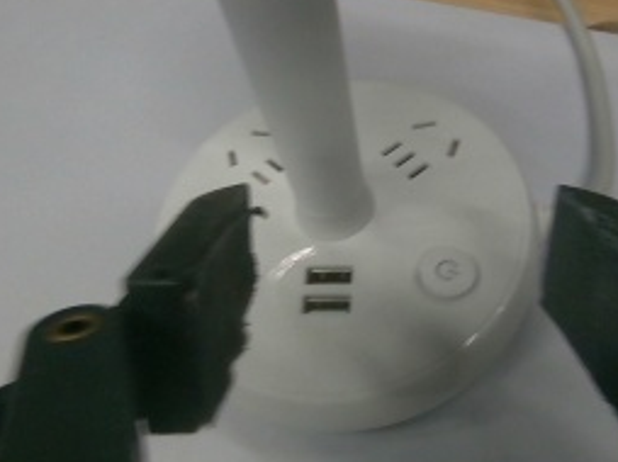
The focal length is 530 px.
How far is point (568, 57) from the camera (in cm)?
22.9
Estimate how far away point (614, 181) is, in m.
0.185
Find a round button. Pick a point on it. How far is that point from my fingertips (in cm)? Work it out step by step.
Where the fingertips would meet: pixel (389, 227), depth ≈ 11.2 cm
Round button: pixel (448, 273), depth ≈ 14.2 cm
Forward = object depth − fingertip depth = 14.2 − 11.2 = 3.0 cm
Right of the fingertips ≈ 1.8 cm
Down from the fingertips ≈ 1.4 cm
Straight-line distance = √(forward² + right² + down²) = √(3.0² + 1.8² + 1.4²) = 3.8 cm
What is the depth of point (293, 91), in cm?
11.3
